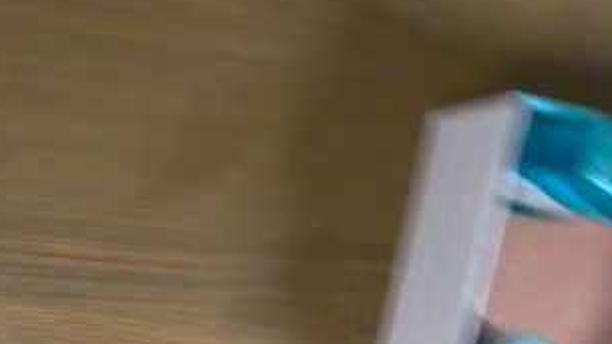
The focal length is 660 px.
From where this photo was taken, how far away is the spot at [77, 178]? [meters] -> About 0.341 m.
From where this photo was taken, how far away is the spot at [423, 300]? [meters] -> About 0.336 m.
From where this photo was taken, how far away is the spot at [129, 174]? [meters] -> About 0.346 m.
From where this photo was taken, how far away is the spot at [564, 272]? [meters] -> About 0.394 m.
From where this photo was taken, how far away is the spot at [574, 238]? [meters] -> About 0.395 m.
